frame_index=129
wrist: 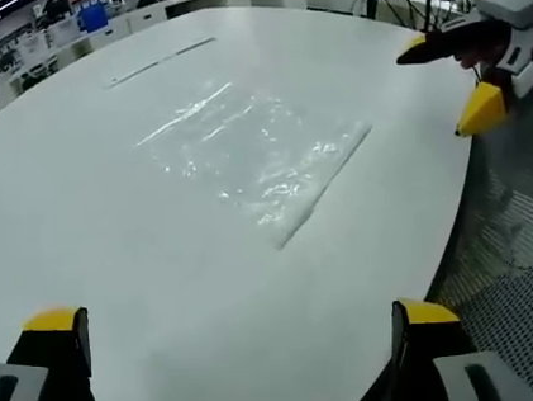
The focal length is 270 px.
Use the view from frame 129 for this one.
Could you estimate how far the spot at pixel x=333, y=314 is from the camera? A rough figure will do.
15cm
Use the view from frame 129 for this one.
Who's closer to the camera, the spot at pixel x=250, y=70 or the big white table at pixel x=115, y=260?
the big white table at pixel x=115, y=260
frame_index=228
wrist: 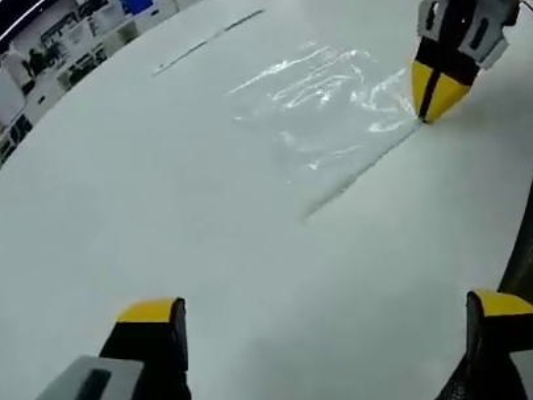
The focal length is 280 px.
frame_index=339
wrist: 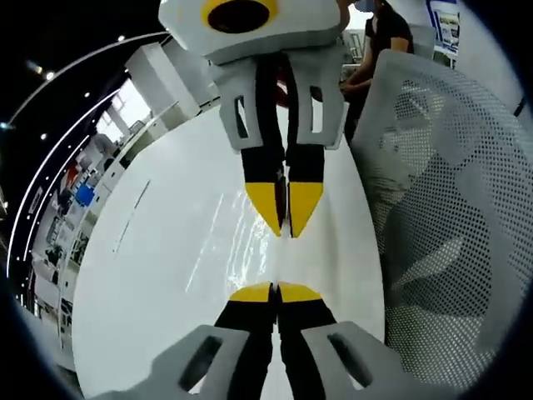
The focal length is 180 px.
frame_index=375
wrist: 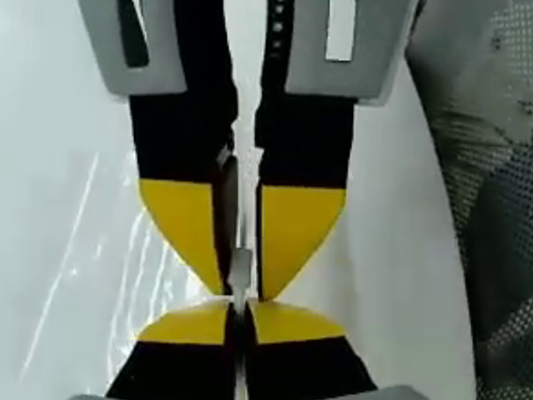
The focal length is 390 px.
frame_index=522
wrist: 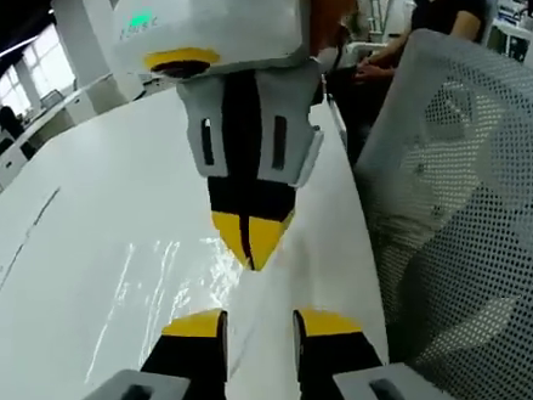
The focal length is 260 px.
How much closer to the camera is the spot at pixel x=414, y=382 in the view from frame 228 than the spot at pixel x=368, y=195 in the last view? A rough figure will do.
14cm
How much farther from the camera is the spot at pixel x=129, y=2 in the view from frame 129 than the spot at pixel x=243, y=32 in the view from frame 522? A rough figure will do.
260cm
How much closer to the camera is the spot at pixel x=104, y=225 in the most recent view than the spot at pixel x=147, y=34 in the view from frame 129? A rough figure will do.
46cm
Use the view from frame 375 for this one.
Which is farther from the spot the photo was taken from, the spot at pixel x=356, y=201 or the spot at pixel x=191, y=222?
the spot at pixel x=356, y=201
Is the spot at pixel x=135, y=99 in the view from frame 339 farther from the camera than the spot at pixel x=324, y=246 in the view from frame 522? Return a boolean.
true
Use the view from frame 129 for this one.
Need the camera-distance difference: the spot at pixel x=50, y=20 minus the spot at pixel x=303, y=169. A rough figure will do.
264cm
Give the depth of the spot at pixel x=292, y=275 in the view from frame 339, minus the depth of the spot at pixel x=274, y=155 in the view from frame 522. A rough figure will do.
4cm
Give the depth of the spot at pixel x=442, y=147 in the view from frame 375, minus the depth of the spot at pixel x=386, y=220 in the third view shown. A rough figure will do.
4cm
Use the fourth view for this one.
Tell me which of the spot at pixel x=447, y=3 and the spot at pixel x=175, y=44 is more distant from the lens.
the spot at pixel x=447, y=3
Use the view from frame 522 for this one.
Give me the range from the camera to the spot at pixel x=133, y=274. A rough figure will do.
24cm
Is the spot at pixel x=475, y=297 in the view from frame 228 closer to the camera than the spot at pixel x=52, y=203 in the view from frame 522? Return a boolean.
true
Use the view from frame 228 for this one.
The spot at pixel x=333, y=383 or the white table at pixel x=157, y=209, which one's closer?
the spot at pixel x=333, y=383
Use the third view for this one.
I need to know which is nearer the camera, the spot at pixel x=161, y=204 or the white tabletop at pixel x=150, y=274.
the white tabletop at pixel x=150, y=274
